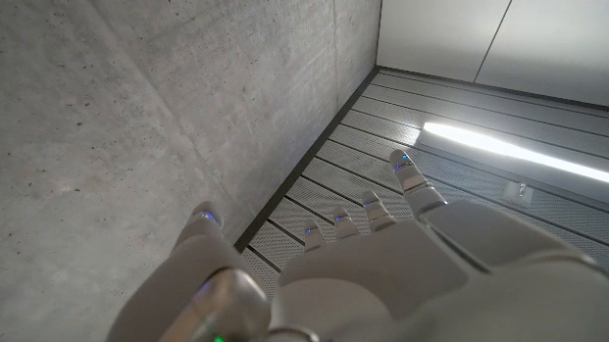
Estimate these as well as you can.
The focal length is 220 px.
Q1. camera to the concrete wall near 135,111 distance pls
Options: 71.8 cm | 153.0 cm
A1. 71.8 cm

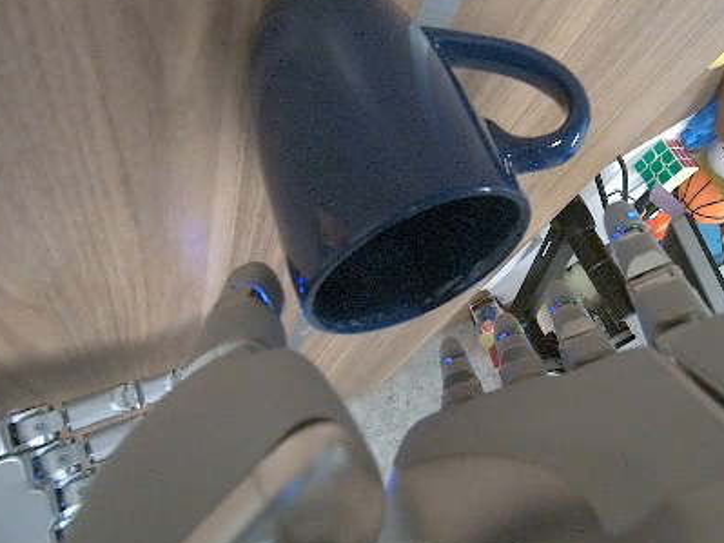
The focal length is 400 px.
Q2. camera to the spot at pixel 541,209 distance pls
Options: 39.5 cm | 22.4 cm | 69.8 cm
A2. 39.5 cm

